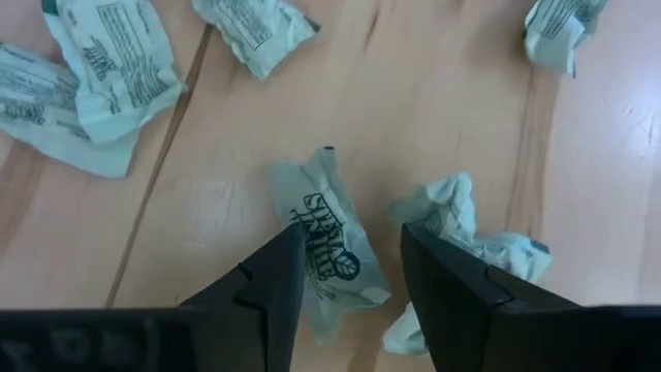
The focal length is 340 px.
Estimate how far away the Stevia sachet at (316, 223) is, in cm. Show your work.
Physical size ≈ 4.9 cm
Edges: (293, 162), (350, 309)
Apparent size = √((350 − 293)² + (309 − 162)²) = 158 px
Depth = focal length × physical size / apparent size = 340 × 4.9 / 158 = 10.5 cm
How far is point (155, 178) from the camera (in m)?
0.108
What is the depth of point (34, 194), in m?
0.104
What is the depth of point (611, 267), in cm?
12.2
